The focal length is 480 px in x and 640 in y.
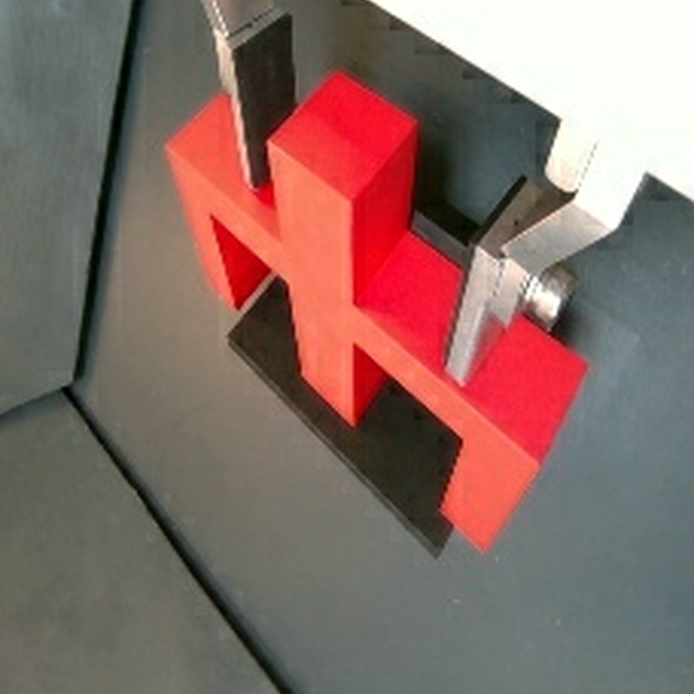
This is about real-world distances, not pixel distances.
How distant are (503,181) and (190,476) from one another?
9.27 inches

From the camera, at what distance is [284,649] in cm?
28.9

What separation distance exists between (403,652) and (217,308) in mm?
175

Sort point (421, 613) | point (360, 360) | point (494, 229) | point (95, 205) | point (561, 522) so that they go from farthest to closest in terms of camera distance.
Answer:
point (95, 205)
point (421, 613)
point (561, 522)
point (360, 360)
point (494, 229)

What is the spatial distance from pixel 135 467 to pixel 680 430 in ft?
1.068

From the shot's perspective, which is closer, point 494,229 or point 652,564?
point 494,229

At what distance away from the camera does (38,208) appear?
299 mm

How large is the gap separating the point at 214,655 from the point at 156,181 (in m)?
0.226

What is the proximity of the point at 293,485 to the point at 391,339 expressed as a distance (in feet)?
0.472

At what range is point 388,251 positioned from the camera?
0.152 metres

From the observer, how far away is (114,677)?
29.3cm

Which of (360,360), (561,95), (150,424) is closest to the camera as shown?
(561,95)

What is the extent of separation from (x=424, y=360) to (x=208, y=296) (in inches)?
6.99

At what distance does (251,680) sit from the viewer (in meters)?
0.290

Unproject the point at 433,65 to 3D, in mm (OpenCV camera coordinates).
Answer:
(36, -88, 197)

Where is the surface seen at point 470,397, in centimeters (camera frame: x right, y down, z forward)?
(3.4, 1.1, 13.4)

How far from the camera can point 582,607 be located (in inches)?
7.75

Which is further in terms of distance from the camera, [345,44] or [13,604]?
[13,604]

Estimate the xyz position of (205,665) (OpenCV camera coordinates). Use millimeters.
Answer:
(-89, 150, 294)

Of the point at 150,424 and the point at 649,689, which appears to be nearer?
the point at 649,689

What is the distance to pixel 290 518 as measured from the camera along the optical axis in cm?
27.1

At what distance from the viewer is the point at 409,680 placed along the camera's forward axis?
0.245m

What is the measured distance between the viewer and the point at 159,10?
10.53 inches
